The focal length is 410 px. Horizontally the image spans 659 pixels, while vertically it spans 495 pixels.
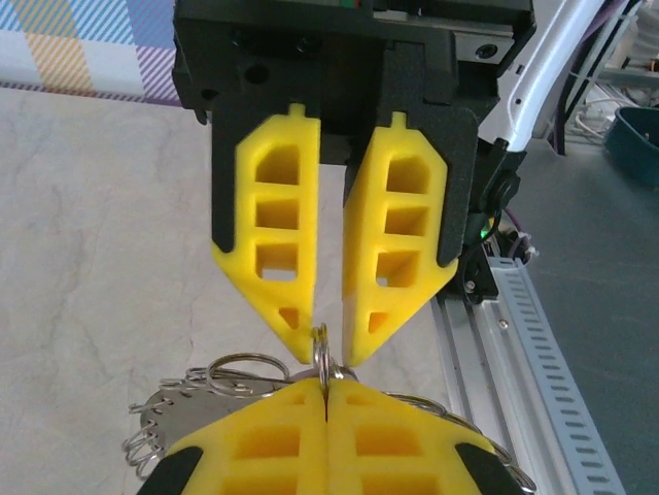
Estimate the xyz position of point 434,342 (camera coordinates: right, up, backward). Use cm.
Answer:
(11.0, -9.3, -40.1)

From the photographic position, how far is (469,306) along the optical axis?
1.438 feet

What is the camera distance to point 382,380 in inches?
14.41

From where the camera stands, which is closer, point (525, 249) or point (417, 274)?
point (417, 274)

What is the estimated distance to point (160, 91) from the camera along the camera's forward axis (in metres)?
0.712

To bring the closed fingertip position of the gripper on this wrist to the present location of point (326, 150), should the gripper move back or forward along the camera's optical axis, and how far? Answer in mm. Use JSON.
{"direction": "forward", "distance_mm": 52}

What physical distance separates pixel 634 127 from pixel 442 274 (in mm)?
827

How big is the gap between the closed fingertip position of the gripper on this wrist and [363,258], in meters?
0.035

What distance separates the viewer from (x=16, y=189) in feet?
1.612

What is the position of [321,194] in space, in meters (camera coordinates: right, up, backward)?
(-0.003, 0.073, -0.547)

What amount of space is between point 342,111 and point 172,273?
0.350 metres

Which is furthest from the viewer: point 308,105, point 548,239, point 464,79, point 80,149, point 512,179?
point 80,149

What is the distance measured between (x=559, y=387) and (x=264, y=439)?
39.8 cm

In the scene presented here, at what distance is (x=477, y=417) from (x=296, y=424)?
333 mm

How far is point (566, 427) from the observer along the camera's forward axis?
35.2 cm

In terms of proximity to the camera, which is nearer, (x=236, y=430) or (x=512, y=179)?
(x=236, y=430)

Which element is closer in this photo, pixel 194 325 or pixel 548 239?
pixel 194 325

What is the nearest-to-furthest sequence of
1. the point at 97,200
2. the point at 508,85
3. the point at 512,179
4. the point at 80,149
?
the point at 508,85
the point at 512,179
the point at 97,200
the point at 80,149

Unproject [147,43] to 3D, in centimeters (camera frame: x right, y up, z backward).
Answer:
(-28.9, 33.7, -65.8)

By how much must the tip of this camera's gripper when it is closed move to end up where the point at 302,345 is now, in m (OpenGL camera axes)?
(-0.006, 0.011, -0.007)

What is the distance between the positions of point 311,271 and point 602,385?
0.416 meters

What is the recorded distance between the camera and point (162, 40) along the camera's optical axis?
0.654 meters

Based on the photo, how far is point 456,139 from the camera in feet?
0.322

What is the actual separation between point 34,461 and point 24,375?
0.075 metres

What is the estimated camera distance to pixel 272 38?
99mm

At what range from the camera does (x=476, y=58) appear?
117 mm

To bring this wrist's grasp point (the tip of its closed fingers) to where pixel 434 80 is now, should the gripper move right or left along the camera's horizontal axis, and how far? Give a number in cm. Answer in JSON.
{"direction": "right", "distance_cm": 2.6}
